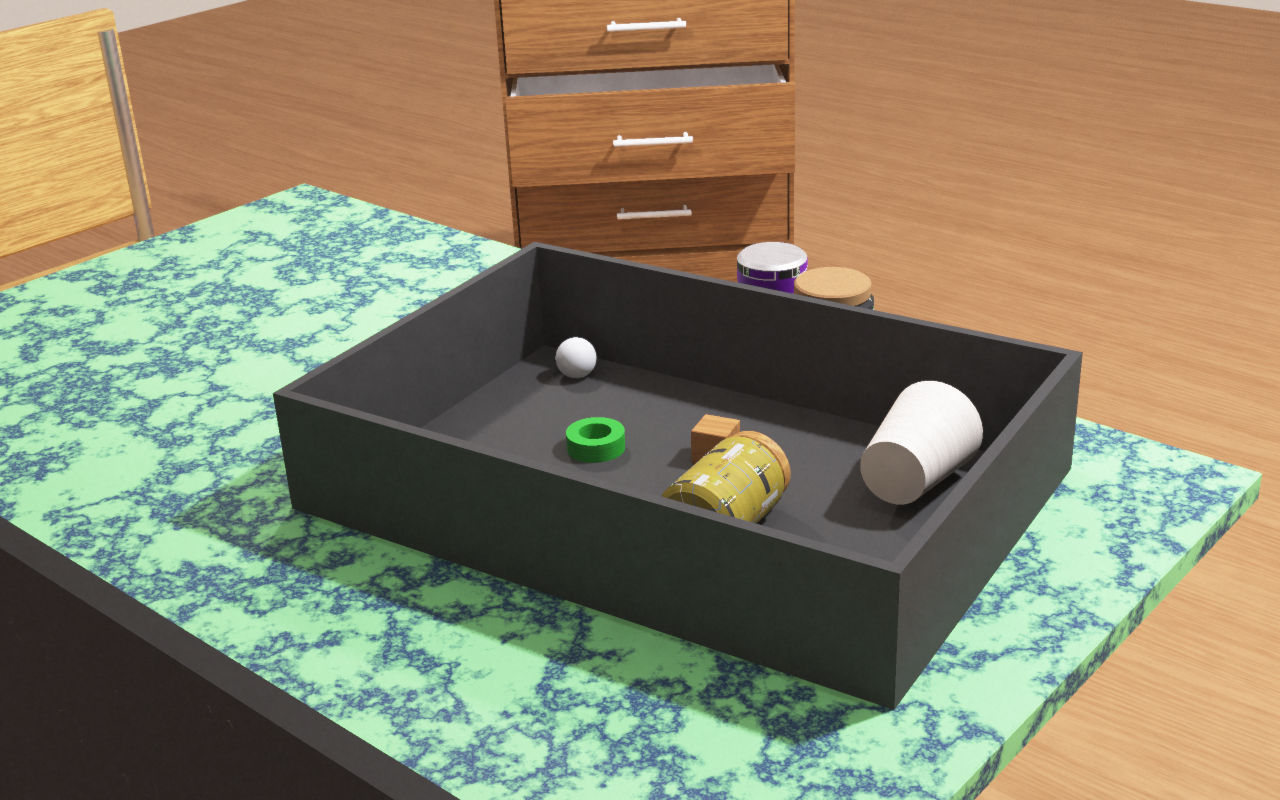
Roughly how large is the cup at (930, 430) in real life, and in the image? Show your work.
Physical size ≈ 12.3 cm
Opposite edges: (871, 490), (965, 396)
Size in the image = √((965 - 871)² + (490 - 396)²) = 133 px
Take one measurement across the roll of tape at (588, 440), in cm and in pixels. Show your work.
Physical size ≈ 5.5 cm
Opposite edges: (566, 440), (624, 440)
Size in the image = 624 - 566 = 58 px
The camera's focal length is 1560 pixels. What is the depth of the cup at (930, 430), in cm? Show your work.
Distance = focal length × physical size / size in the image = 1560 × 12.3 / 133 = 144.3 cm
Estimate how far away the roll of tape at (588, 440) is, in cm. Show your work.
Distance = focal length × physical size / size in the image = 1560 × 5.5 / 58 = 147.9 cm
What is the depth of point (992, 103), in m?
4.67
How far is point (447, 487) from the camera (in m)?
1.31
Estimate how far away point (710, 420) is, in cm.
148.0
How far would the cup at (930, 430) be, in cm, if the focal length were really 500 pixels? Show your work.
Distance = focal length × physical size / size in the image = 500 × 12.3 / 133 = 46.2 cm
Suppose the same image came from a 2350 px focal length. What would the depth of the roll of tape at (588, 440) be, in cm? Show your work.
Distance = focal length × physical size / size in the image = 2350 × 5.5 / 58 = 222.8 cm
